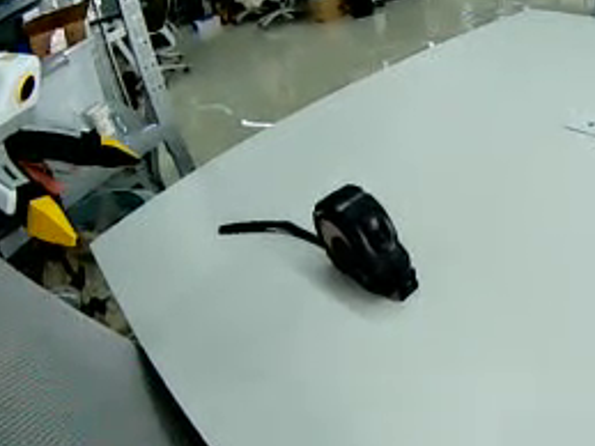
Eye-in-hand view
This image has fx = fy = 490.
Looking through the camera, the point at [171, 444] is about 37.9 cm away.
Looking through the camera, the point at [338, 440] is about 33.1 cm away.
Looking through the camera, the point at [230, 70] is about 420.1 cm away.
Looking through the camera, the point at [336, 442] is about 33.1 cm away.
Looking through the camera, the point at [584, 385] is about 29.2 cm away.
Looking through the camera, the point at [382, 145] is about 66.6 cm away.
